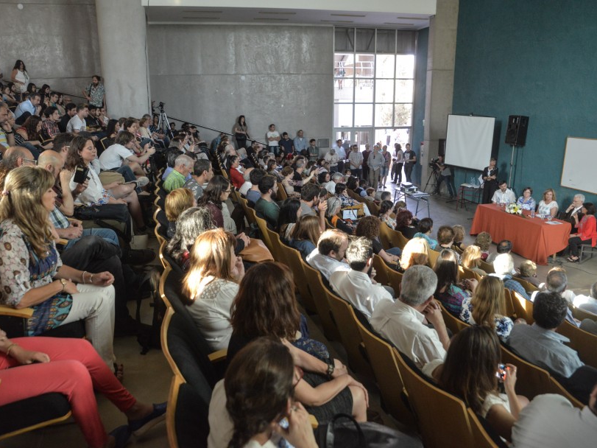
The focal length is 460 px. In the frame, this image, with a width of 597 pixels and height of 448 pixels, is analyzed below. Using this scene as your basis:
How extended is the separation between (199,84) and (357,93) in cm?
509

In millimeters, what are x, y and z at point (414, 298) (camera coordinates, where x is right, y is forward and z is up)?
(640, 2546, -408)

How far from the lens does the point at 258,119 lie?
1412 cm

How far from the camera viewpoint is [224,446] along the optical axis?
53.8 inches

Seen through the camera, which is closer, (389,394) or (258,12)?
(389,394)

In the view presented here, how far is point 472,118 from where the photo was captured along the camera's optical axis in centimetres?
1183

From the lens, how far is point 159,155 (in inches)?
312

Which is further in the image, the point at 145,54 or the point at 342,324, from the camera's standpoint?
the point at 145,54

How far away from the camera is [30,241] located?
2.24 m

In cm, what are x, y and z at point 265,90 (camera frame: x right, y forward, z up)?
(-101, 1396, 408)

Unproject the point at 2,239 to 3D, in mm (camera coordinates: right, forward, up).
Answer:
(-1402, 2133, -75)

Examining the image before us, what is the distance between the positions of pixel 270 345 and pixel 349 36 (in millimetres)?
14495

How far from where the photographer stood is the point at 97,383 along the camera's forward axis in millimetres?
2086

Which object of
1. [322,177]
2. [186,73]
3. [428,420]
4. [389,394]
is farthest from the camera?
[186,73]

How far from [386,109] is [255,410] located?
591 inches

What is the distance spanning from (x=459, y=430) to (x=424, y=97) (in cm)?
1435

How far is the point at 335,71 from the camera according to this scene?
48.0ft

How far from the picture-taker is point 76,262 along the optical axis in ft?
9.65

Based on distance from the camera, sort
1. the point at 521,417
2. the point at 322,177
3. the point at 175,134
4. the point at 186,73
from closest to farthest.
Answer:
1. the point at 521,417
2. the point at 322,177
3. the point at 175,134
4. the point at 186,73

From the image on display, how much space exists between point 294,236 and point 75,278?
2076 millimetres

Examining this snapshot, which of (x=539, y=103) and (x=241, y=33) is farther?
(x=241, y=33)

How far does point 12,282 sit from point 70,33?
11626 millimetres

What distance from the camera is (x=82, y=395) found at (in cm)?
188
